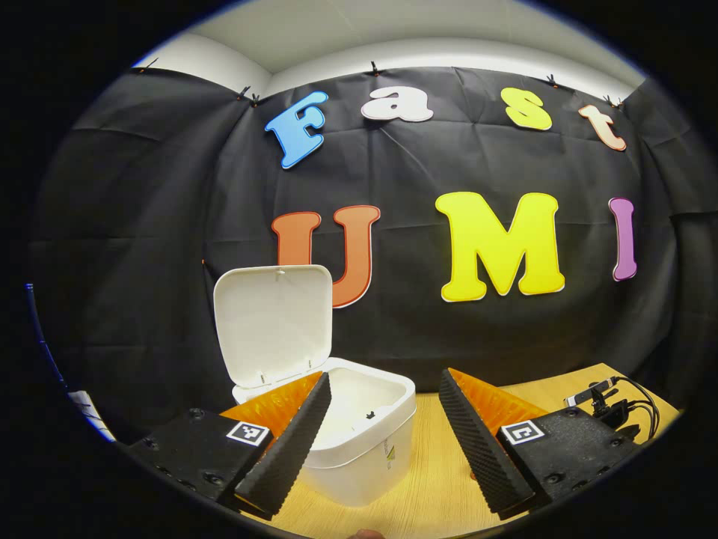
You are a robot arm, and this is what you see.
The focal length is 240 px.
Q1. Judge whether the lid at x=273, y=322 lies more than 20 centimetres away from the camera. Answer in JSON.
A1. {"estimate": true}

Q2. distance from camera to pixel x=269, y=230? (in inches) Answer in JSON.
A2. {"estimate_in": 25.7}

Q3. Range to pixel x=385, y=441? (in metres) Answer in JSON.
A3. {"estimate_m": 0.214}

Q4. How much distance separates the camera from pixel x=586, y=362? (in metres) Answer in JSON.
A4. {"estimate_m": 0.414}

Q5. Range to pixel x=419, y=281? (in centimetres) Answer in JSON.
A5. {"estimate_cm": 55.9}

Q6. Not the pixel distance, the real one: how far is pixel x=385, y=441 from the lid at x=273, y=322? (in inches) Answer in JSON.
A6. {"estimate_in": 8.8}

